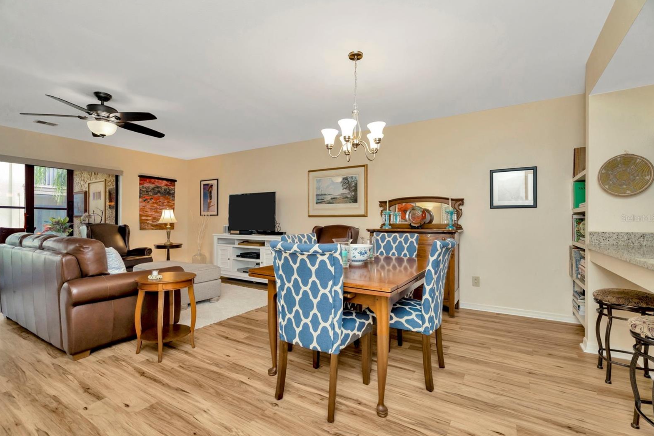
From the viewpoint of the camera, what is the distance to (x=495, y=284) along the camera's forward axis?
3.82m

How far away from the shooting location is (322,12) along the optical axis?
82.5 inches

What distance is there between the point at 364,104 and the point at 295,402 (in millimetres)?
3110

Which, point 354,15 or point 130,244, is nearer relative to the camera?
point 354,15

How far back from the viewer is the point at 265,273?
7.12ft

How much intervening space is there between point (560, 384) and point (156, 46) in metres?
3.85

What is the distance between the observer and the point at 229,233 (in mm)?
6050

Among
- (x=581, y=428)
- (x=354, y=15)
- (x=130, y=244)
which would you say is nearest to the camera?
(x=581, y=428)

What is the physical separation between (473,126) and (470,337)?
2.50m

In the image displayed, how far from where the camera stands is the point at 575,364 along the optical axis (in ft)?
7.94

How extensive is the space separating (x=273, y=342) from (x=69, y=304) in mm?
1534

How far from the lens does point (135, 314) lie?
2.55 meters

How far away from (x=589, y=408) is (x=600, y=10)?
2.48 metres

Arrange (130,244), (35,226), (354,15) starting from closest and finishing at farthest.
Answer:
(354,15) → (35,226) → (130,244)

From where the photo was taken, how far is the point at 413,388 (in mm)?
2080

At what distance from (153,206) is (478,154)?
5883 millimetres

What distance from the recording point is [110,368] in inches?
90.5

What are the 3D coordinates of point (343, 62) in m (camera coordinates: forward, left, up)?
(2.74, -0.14, 1.35)

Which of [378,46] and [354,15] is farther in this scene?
[378,46]

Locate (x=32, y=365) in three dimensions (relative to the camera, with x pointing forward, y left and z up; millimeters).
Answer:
(2309, 2170, -1087)

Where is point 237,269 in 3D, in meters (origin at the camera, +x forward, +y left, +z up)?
(5.72, 1.63, -0.94)

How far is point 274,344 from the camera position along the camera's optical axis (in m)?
2.25

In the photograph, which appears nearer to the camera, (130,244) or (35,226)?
(35,226)
